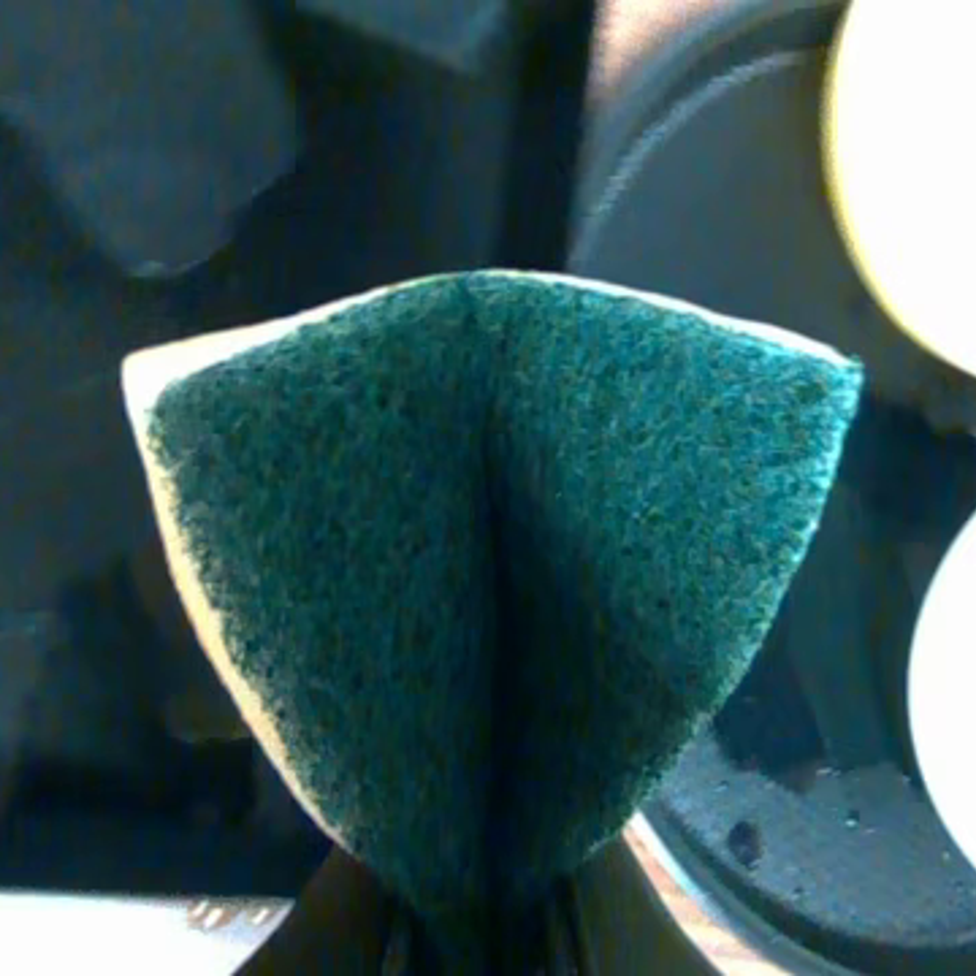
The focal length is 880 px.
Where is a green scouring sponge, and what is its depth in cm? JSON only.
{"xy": [489, 464], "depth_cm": 7.9}
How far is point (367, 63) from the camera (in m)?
0.260
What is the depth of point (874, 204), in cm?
30.9
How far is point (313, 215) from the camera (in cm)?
24.7
